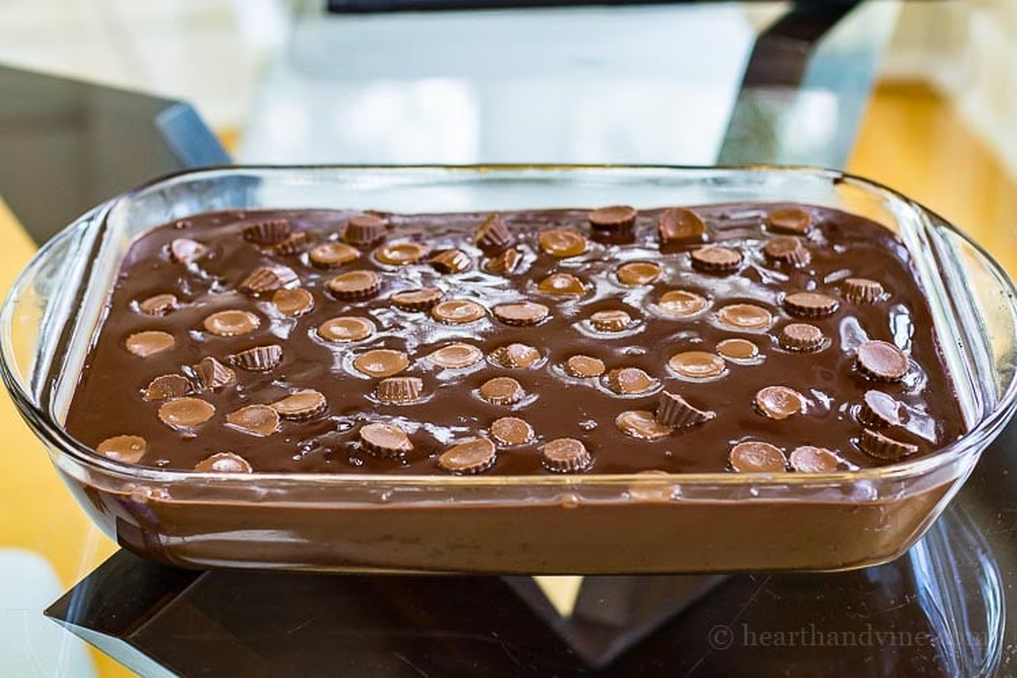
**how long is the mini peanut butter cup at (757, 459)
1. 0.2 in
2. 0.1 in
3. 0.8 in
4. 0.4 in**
3

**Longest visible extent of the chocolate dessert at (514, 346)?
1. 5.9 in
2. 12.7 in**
2

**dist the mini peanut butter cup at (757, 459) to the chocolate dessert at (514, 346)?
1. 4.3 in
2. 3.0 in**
1

